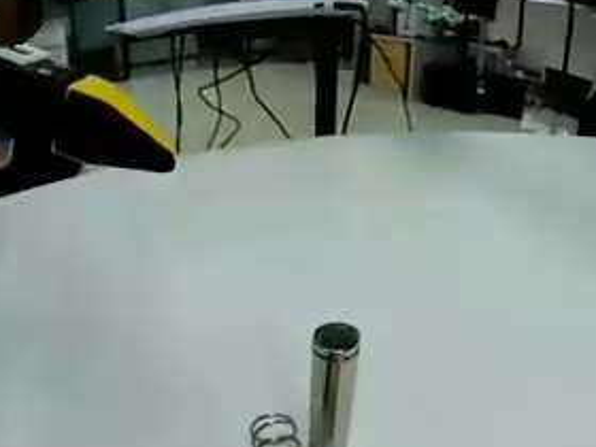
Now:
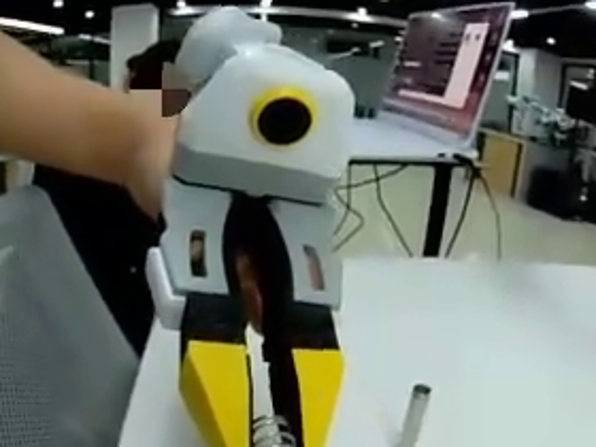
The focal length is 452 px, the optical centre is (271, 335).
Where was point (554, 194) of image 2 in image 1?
[449, 88]
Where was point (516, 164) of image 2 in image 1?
[406, 62]
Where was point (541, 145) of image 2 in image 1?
[430, 42]
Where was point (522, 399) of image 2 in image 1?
[506, 304]
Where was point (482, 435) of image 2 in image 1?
[462, 383]
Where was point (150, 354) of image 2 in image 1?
out of view
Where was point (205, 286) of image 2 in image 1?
moved
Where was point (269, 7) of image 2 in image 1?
out of view
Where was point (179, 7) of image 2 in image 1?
out of view
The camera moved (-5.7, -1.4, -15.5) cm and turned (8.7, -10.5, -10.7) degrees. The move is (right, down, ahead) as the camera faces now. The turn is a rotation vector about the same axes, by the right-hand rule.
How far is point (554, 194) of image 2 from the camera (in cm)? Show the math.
In image 1: (449, 88)
Lens distortion: too large to triangulate
Depth ≈ 436.4 cm
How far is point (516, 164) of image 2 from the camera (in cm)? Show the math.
In image 1: (406, 62)
Lens distortion: too large to triangulate
Depth ≈ 447.9 cm
